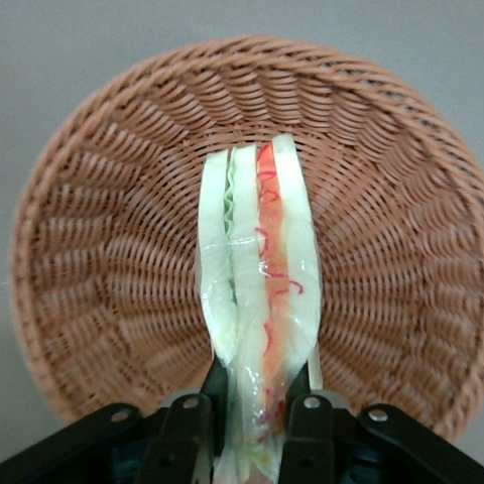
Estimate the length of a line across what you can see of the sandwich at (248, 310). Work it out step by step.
Actual span ~ 4.6 cm
Endpoints: (203, 314), (319, 306)
Span in pixels = sqrt((319 - 203)**2 + (314 - 306)**2) = 116 px
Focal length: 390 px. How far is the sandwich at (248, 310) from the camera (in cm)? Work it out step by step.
Depth = focal length * actual span / span in pixels = 390 * 4.6 / 116 = 15.5 cm
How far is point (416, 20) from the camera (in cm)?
24.7
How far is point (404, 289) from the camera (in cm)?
26.4
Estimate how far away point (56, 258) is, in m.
0.242
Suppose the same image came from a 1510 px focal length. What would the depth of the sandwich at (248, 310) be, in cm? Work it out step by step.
Depth = focal length * actual span / span in pixels = 1510 * 4.6 / 116 = 59.9 cm
